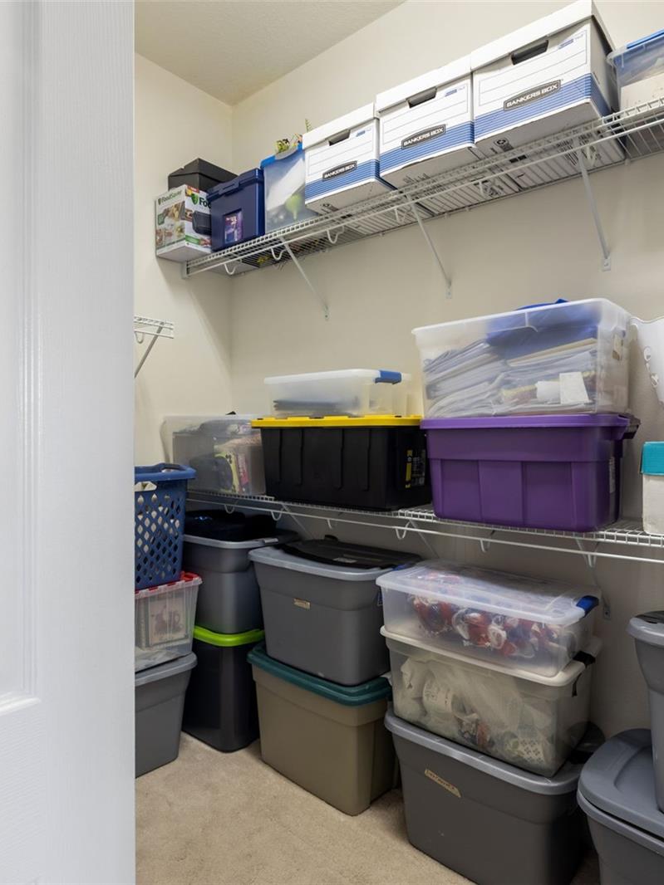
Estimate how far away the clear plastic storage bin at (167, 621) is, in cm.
197.9
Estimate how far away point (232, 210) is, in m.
2.270
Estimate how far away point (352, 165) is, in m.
1.841
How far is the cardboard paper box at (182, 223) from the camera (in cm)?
235.4
